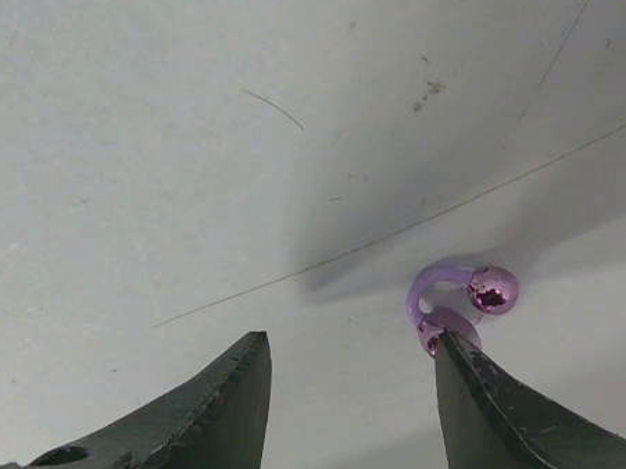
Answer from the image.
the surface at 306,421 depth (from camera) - 195 mm
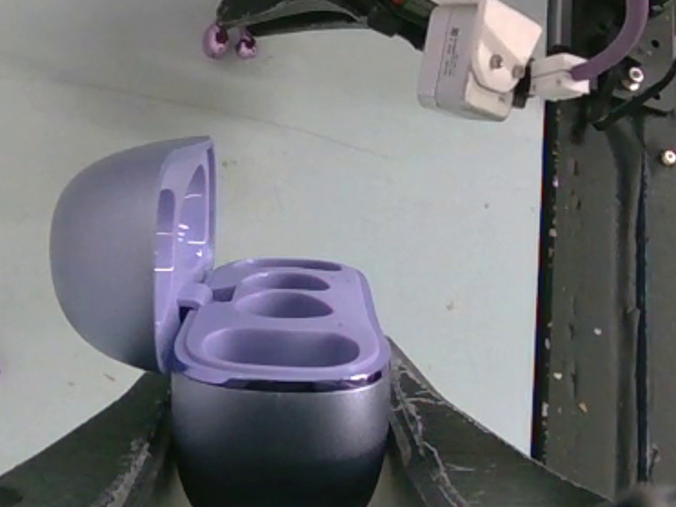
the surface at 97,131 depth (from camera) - 397 mm
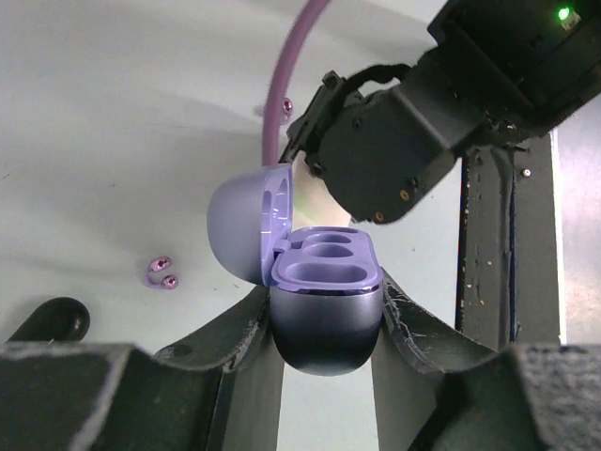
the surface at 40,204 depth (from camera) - 358 mm
